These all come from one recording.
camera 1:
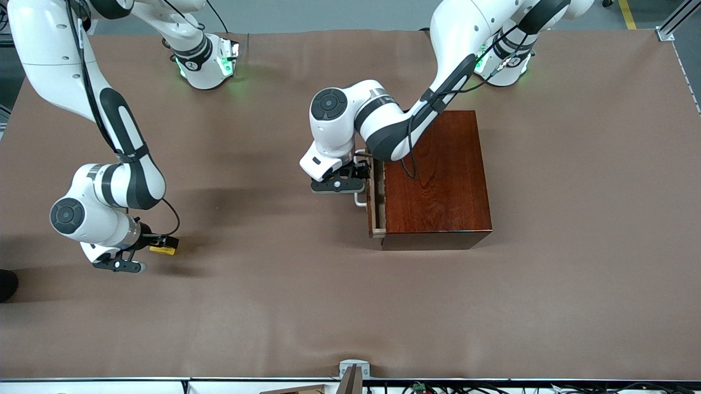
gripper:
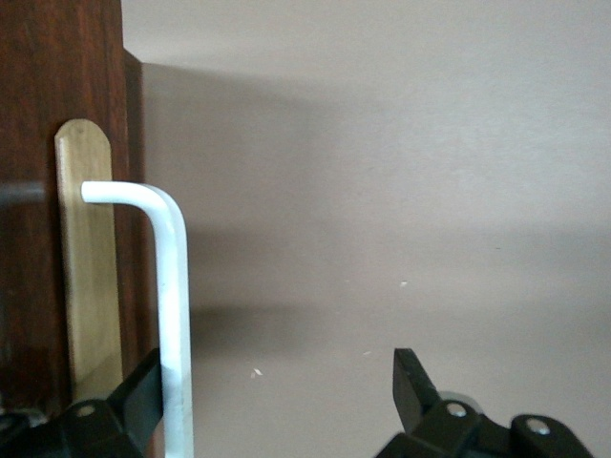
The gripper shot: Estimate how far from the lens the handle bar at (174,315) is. 130 millimeters
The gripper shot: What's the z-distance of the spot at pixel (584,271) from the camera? 281 millimeters
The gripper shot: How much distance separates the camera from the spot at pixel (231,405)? 296 millimeters
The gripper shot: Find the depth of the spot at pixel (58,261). 127 millimeters
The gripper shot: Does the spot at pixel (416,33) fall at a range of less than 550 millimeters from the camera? yes
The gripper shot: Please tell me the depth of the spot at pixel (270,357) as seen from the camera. 292 millimeters
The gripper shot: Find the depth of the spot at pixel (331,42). 266 millimeters
